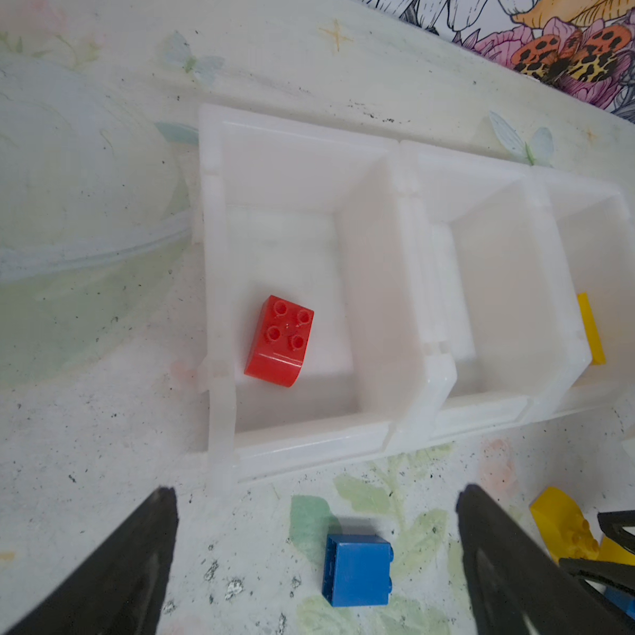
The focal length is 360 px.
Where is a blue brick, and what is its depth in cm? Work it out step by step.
Location: (356, 570)
Opposite edges: (324, 570), (389, 572)
Span in pixels = √((389 − 324)² + (572 − 570)²) = 65 px
Physical span ≈ 4.0 cm
Depth = focal length × physical span / span in pixels = 360 × 4.0 / 65 = 22.2 cm
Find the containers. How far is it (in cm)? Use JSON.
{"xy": [309, 444], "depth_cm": 19.0}
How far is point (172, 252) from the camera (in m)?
0.229
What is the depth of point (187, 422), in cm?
20.9
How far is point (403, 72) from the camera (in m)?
0.361
